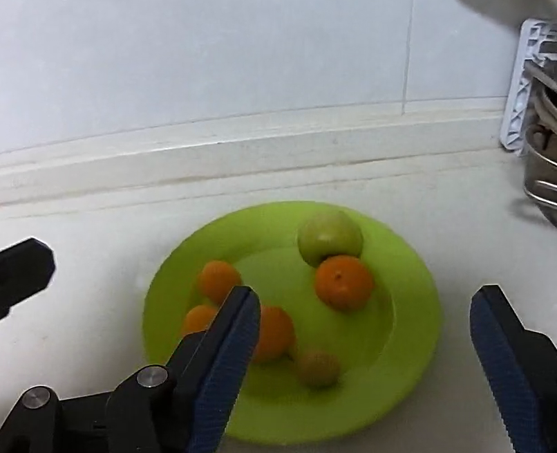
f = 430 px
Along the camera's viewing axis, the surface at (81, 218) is 44 centimeters out.
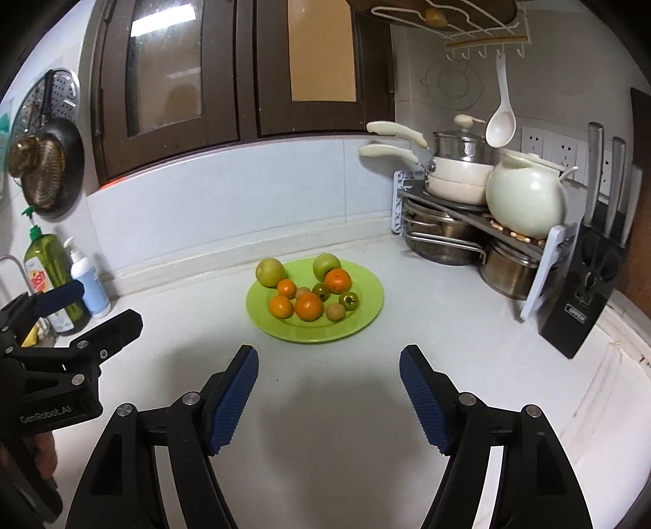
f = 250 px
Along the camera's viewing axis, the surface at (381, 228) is 63 centimeters out.
